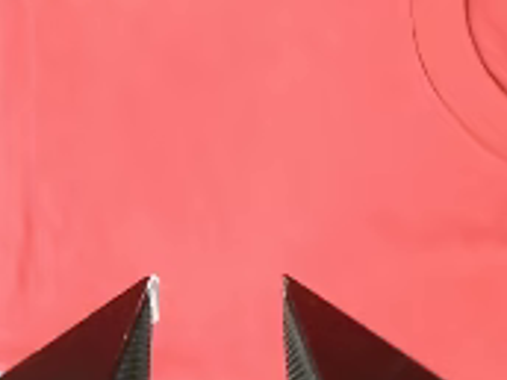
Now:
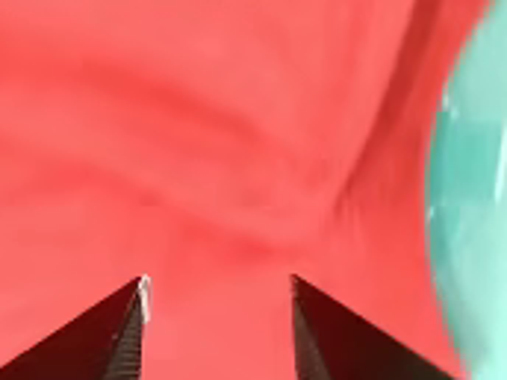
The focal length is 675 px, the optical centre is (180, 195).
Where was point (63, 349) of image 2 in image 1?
on the gripper
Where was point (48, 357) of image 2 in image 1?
on the gripper
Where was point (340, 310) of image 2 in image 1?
on the gripper
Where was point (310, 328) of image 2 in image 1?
on the gripper
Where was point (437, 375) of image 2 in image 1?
on the gripper
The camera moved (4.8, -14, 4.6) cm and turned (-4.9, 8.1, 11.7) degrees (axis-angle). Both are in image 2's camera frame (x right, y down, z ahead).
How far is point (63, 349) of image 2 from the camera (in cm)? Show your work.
Same point in image 1: it moves with the camera, so can't triangulate
Depth ≈ 12.2 cm
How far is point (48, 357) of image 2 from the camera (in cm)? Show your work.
Same point in image 1: it moves with the camera, so can't triangulate
Depth ≈ 11.9 cm
